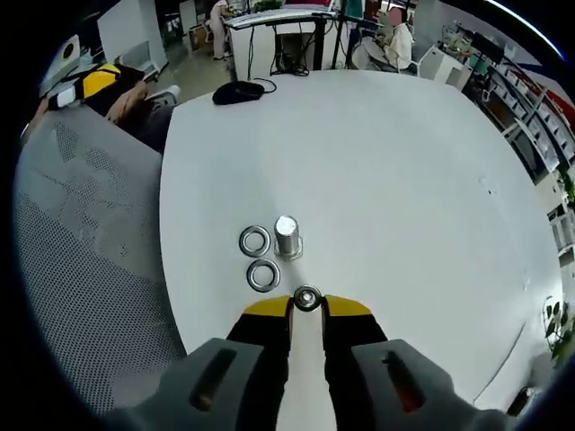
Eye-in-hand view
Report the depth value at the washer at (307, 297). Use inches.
Looks like 4.9 in.
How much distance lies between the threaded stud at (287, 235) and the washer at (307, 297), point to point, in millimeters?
That's roughly 48 mm.
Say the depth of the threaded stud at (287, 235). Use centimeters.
The depth is 13.9 cm.
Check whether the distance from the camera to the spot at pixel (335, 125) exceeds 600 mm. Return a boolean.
False
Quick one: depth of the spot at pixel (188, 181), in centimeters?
Somewhere near 23.8 cm.
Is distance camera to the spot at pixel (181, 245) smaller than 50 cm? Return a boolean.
True
